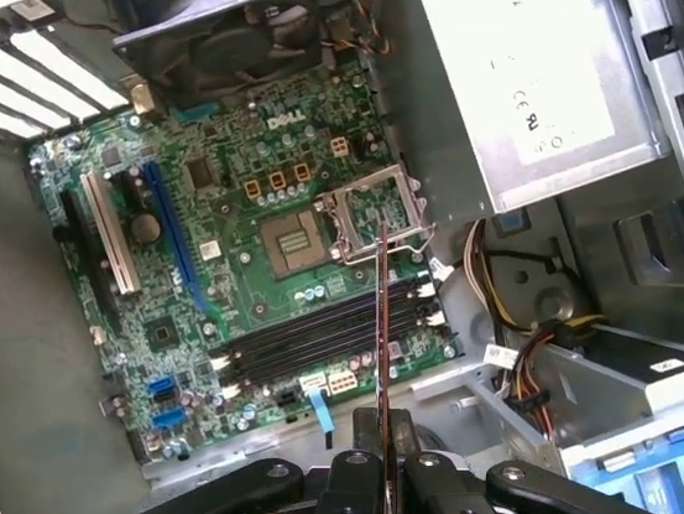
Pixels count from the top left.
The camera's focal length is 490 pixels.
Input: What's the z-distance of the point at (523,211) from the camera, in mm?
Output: 361 mm.
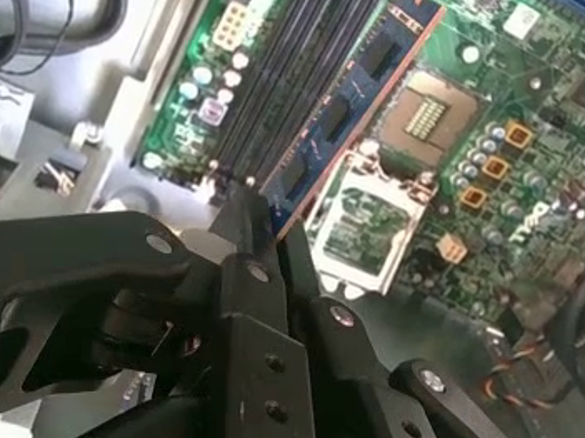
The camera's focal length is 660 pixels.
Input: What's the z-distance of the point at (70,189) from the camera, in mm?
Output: 297 mm.
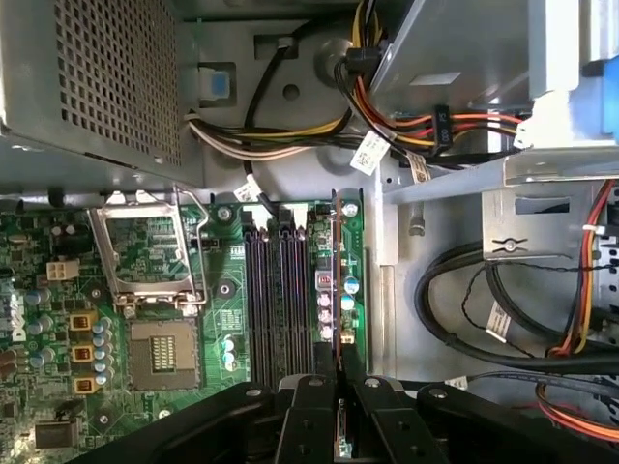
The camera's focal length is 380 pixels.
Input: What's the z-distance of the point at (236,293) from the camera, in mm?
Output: 220 mm.
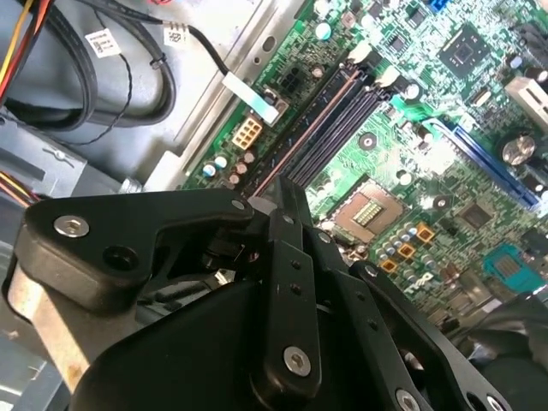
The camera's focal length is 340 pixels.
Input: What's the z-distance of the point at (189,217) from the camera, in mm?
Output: 91 mm.
